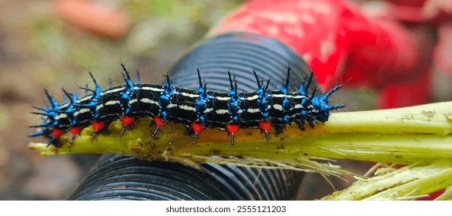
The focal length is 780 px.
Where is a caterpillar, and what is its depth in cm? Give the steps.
Location: (184, 107)
Edges: (34, 112), (343, 105)
Size in pixels = sqrt((343 - 34)^2 + (112 - 105)^2) = 309 px
True size: about 4.9 cm
Depth = focal length * true size / size in pixels = 780 * 4.9 / 309 = 12.4 cm
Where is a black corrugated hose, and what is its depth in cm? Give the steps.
Location: (212, 176)
Edges: (140, 199), (288, 48)
Size in pixels = sqrt((288 - 140)^2 + (199 - 48)^2) = 211 px
True size: about 3.7 cm
Depth = focal length * true size / size in pixels = 780 * 3.7 / 211 = 13.7 cm
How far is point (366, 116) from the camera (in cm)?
12.3
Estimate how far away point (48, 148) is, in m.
0.132
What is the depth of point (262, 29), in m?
0.169
